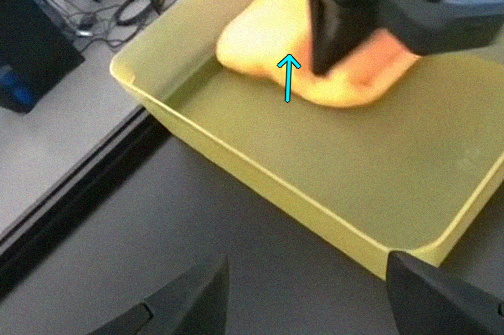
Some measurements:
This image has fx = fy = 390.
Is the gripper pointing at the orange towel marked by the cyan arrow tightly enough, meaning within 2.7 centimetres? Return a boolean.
False
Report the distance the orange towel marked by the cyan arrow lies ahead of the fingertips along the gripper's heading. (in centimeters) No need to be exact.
21
